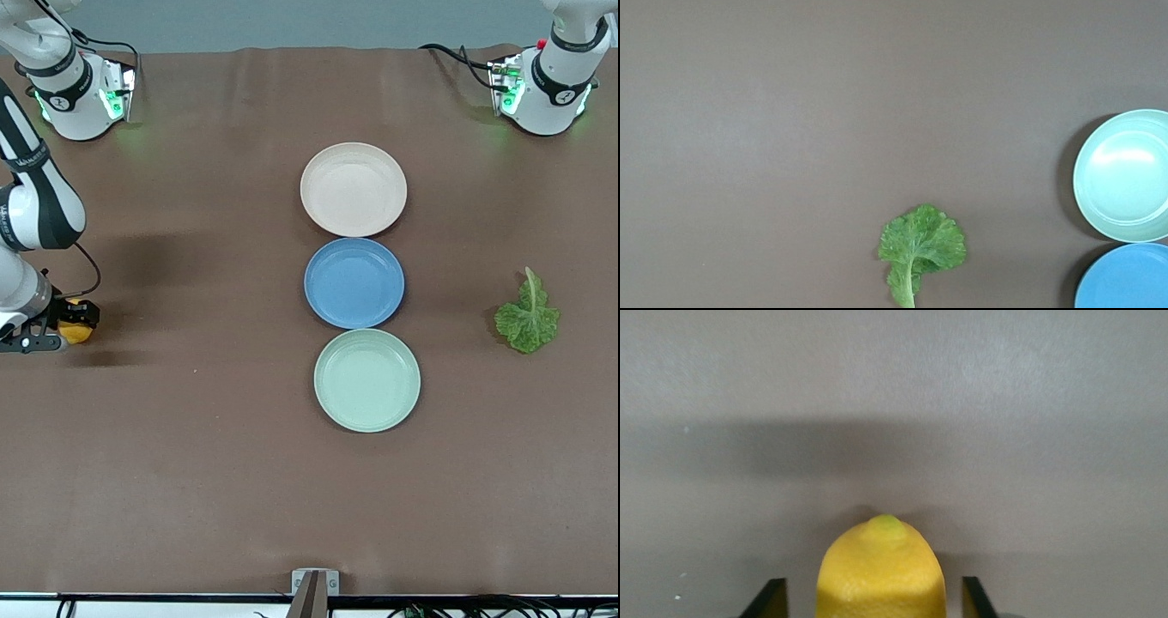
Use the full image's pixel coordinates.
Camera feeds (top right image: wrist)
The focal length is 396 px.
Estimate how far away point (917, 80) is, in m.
0.604
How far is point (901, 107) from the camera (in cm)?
60.8
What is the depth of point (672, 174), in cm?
62.9
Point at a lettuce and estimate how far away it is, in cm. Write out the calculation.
Position in the image: (920, 249)
Edges: (887, 284), (947, 217)
Size in the image = √((947 - 887)² + (284 - 217)²) = 90 px
Actual size ≈ 14.4 cm
Depth = focal length × actual size / size in the image = 396 × 14.4 / 90 = 63.4 cm
